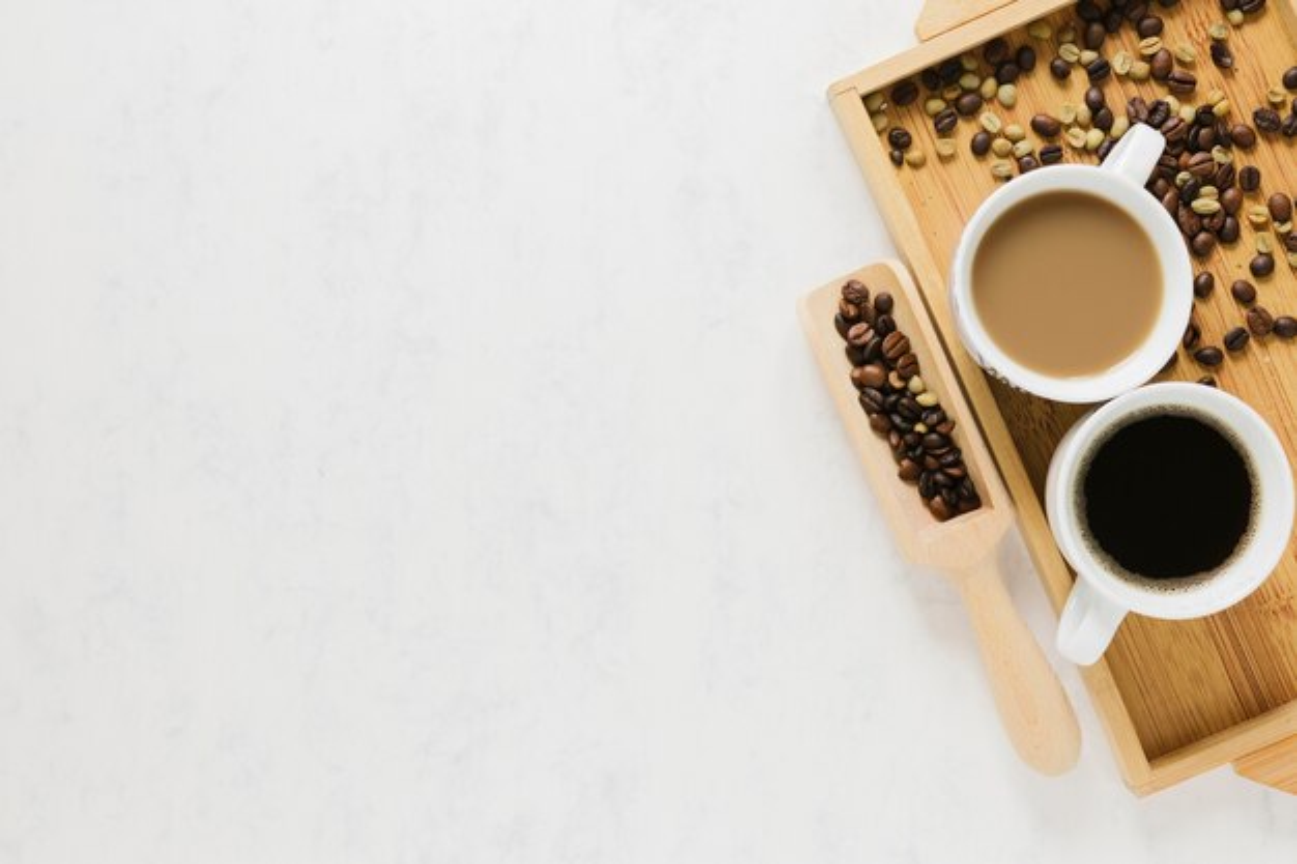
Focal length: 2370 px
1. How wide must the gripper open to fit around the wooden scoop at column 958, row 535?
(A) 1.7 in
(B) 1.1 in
(A)
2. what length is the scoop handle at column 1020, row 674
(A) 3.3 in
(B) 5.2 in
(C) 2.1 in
(A)
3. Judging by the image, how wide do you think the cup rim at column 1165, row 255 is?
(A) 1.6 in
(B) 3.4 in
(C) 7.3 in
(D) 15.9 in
(B)
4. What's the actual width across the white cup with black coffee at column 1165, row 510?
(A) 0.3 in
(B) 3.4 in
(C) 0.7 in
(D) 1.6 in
(B)
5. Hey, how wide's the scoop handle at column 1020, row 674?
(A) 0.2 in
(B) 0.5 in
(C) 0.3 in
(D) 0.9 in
(D)
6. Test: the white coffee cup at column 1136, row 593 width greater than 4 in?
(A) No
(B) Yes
(A)
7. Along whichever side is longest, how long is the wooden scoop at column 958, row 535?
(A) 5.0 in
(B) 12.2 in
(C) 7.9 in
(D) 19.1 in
(C)
